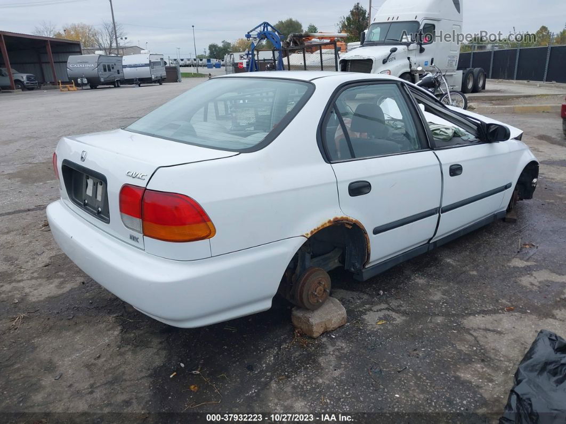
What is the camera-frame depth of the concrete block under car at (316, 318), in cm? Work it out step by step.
Opposite edges: (294, 326), (346, 310)
Physical size parallel to the image plane ≈ 34.4 cm
Size in the image = √((346 − 294)² + (326 − 310)²) = 54 px
Focal length ≈ 440 px
Depth = focal length × physical size / size in the image = 440 × 34.4 / 54 = 280.3 cm
